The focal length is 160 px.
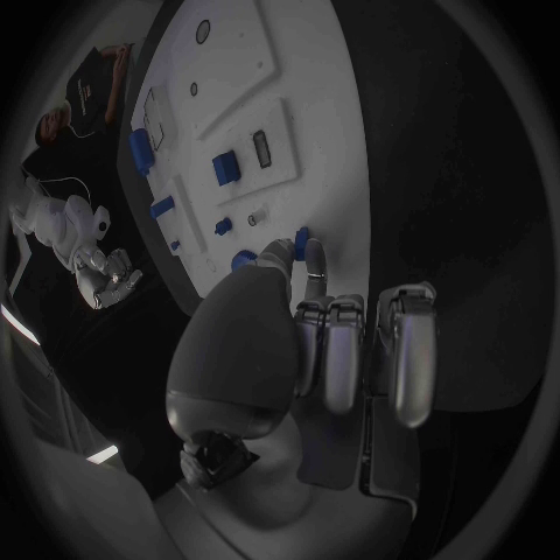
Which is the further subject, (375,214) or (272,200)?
(272,200)

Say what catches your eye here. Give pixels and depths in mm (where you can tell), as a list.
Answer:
- board (333, 82)
- peg (301, 242): 133 mm

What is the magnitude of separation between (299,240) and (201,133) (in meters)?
0.14

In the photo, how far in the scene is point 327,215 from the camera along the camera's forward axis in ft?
0.41

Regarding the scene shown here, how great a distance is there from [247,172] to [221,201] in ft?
0.17

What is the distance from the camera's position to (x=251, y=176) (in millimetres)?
130

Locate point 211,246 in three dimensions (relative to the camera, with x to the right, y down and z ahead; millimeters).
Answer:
(-112, -43, 236)

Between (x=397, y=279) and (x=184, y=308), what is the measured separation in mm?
679

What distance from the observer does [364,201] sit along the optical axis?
104 millimetres

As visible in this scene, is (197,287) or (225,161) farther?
(197,287)

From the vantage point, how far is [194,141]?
145 millimetres

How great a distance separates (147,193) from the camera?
285mm

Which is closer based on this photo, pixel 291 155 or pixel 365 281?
pixel 291 155

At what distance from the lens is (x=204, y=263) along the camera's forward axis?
276mm

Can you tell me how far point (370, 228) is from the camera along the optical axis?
0.12 metres

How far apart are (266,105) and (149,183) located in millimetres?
318

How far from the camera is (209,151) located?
0.13 metres

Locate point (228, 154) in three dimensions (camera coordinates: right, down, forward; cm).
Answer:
(-4.8, -8.9, 11.9)
